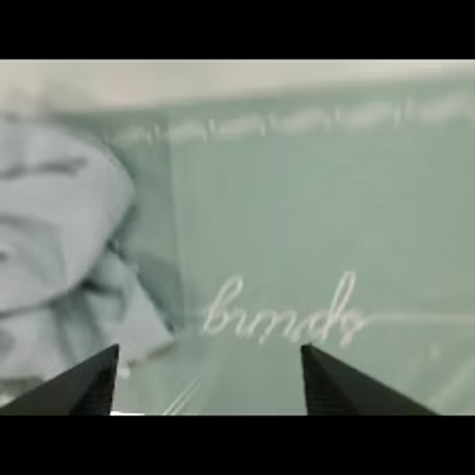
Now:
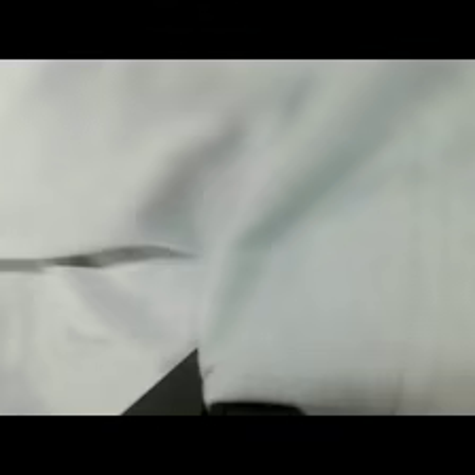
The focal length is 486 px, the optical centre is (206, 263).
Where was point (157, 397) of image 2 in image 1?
on the gripper
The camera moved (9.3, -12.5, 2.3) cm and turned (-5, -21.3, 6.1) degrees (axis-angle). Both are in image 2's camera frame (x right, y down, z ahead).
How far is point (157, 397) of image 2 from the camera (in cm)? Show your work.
Match in image 1: it moves with the camera, so can't triangulate
Estimated depth ≈ 14.2 cm
